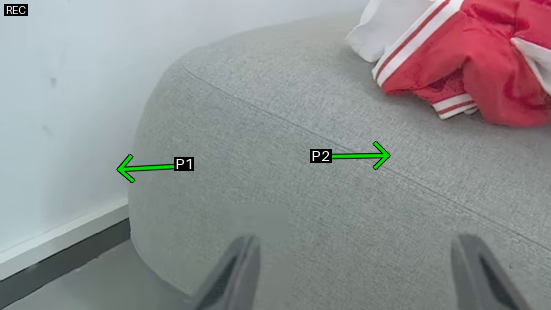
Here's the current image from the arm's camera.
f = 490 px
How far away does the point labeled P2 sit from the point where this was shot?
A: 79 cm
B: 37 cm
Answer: B
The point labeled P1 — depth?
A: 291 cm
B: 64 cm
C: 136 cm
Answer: B
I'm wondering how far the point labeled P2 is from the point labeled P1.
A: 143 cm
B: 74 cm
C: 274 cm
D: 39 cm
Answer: D
